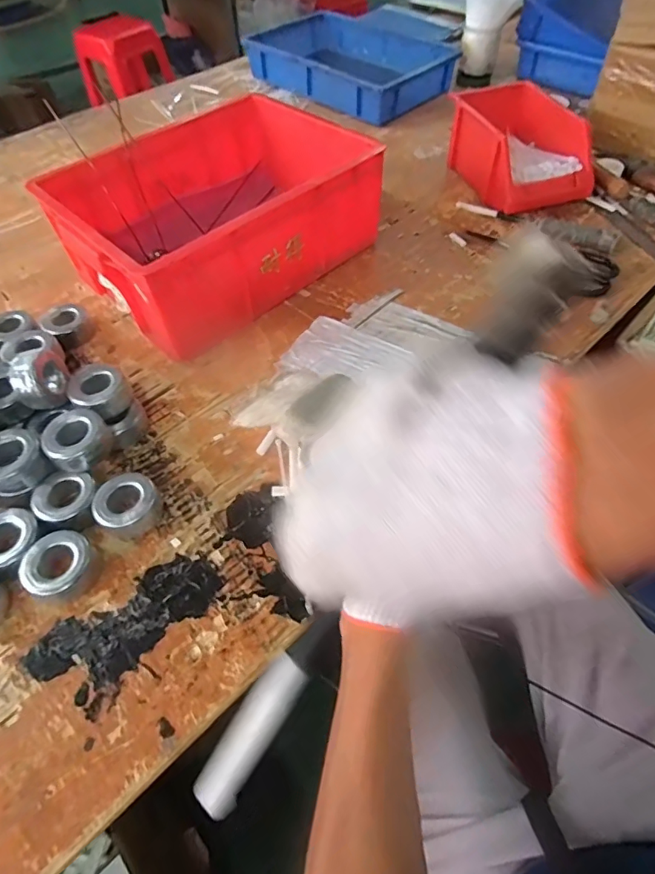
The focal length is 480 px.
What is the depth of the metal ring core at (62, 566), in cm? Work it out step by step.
Opposite edges: (18, 566), (96, 566)
Actual size ~ 7.3 cm
Size in pixels = 96 - 18 = 78 px
Depth = focal length * actual size / size in pixels = 480 * 7.3 / 78 = 44.9 cm
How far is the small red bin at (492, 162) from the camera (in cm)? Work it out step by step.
Opposite edges: (448, 147), (592, 147)
Actual size ~ 24.3 cm
Size in pixels = 592 - 448 = 144 px
Depth = focal length * actual size / size in pixels = 480 * 24.3 / 144 = 81.0 cm
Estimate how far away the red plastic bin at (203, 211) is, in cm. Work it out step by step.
Opposite edges: (90, 288), (355, 131)
Actual size ~ 45.4 cm
Size in pixels = sqrt((355 - 90)**2 + (288 - 131)**2) = 308 px
Depth = focal length * actual size / size in pixels = 480 * 45.4 / 308 = 70.8 cm
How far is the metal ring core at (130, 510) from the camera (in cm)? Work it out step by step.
Opposite edges: (90, 505), (161, 505)
Actual size ~ 7.2 cm
Size in pixels = 161 - 90 = 71 px
Depth = focal length * actual size / size in pixels = 480 * 7.2 / 71 = 48.7 cm
